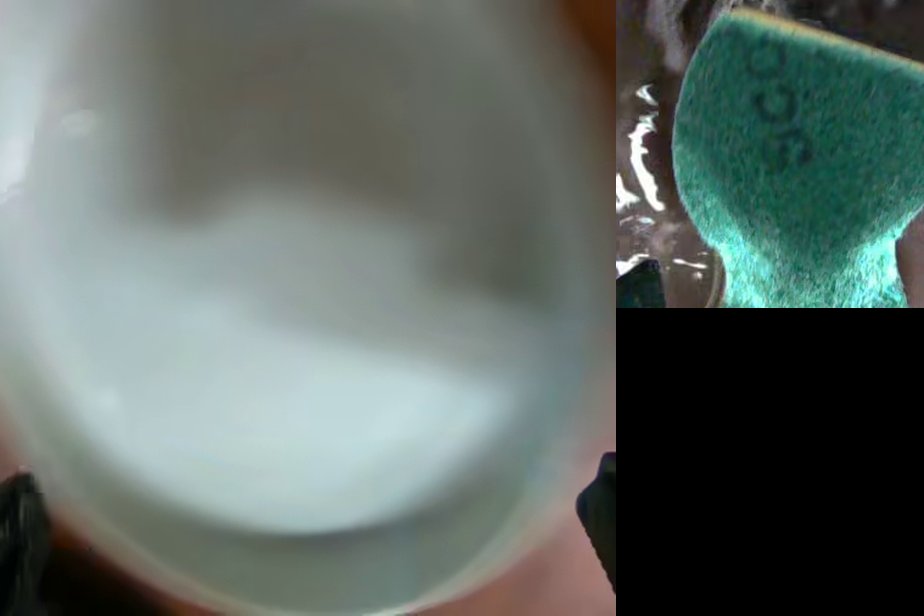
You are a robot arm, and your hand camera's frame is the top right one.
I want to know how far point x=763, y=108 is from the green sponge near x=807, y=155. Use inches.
About 0.5 inches.
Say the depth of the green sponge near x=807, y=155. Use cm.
About 8.1 centimeters.
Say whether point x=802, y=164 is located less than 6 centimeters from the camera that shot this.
Nope.
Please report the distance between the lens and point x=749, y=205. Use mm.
About 87 millimeters.
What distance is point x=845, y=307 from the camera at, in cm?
About 9.5 centimeters.
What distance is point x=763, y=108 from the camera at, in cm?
About 7.8 centimeters.
